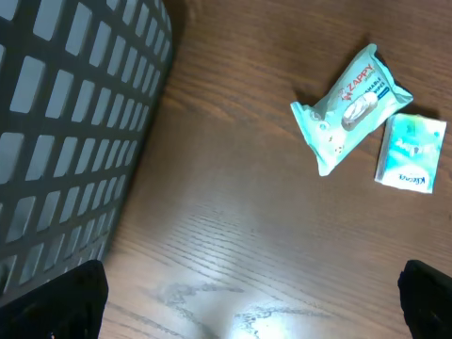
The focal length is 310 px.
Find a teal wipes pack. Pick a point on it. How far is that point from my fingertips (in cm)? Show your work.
Where the fingertips would meet: pixel (247, 278), depth ≈ 9.5 cm
Teal wipes pack: pixel (365, 98), depth ≈ 29.6 cm
Ahead = object depth - fingertip depth = 29.6 - 9.5 = 20.1 cm
Right of the fingertips ≈ 11.3 cm
Down from the fingertips ≈ -10.4 cm
Total distance = √(ahead² + right² + down²) = √(20.1² + 11.3² + (-10.4)²) = 25.3 cm
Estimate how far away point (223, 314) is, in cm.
35.4
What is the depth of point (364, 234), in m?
0.338
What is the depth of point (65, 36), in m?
0.153
